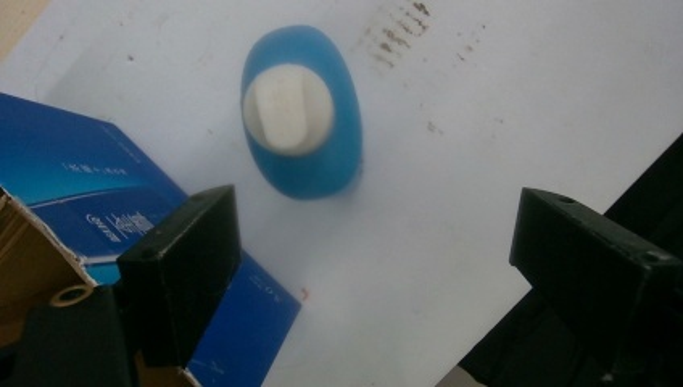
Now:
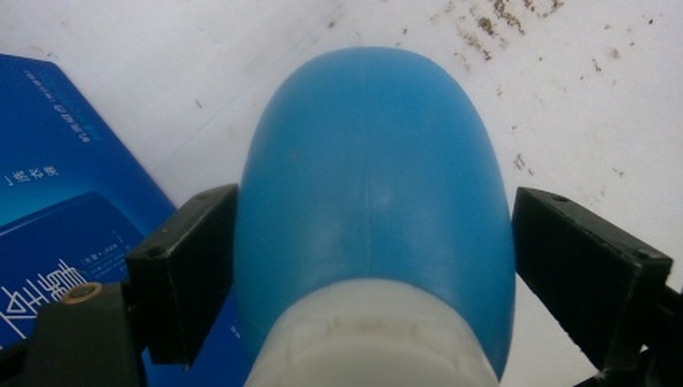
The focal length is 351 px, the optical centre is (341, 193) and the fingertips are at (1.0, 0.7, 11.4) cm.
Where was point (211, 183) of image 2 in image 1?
[214, 183]
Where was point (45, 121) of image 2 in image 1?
[115, 149]
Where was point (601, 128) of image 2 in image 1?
[477, 94]
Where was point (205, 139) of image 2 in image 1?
[217, 154]
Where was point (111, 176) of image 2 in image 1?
[156, 182]
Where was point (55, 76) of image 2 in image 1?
[114, 129]
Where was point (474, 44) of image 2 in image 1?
[380, 59]
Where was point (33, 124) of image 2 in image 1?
[108, 149]
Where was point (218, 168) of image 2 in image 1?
[228, 172]
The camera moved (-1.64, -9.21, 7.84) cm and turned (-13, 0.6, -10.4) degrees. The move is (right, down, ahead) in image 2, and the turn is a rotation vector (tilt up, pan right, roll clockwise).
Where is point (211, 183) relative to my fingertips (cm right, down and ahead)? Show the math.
Match in image 1: (214, 183)
Lens distortion: small
Corrected for the turn = (214, 183) rotated by (13, -0.6, 10.4) degrees = (216, 77)
Disparity in y = 77 - 183 = -106 px
Pixels from centre = 77 - 193 = -116 px
Depth = (focal length * move down - pixels from centre * move ahead) / disparity = (351 * (-9.21) - (-116) * 7.84) / (-106) = (-3232.71 - (-909.44)) / (-106) = -2323.27 / (-106) = 21.9 cm
Right of the camera = (x - centre x) * depth / focal length = (211 - 341) * 21.9 / 351 = -8.1 cm
Down from the camera = (y - centre y) * depth / focal length = (183 - 193) * 21.9 / 351 = -0.6 cm
From the fingertips = (right, down, depth) - fingertips = (-8.1, -0.6, 21.9) - (1.0, 0.7, 11.4) = (-9.1, -1.3, 10.5) cm
Is that point where the fingertips would close? no
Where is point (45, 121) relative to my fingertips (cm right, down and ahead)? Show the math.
Match in image 1: (115, 149)
Lens distortion: small
Corrected for the turn = (115, 149) rotated by (13, -0.6, 10.4) degrees = (114, 19)
Disparity in y = 19 - 121 = -102 px
Pixels from centre = 19 - 193 = -174 px
Depth = (focal length * move down - pixels from centre * move ahead) / disparity = (351 * (-9.21) - (-174) * 7.84) / (-102) = (-3232.71 - (-1364.16)) / (-102) = -1868.55 / (-102) = 18.3 cm
Right of the camera ~ -15.6 cm
Down from the camera ~ -3.8 cm
From the fingertips = (right, down, depth) - fingertips = (-15.6, -3.8, 18.3) - (1.0, 0.7, 11.4) = (-16.6, -4.5, 6.9) cm
Is that point where the fingertips would close? no
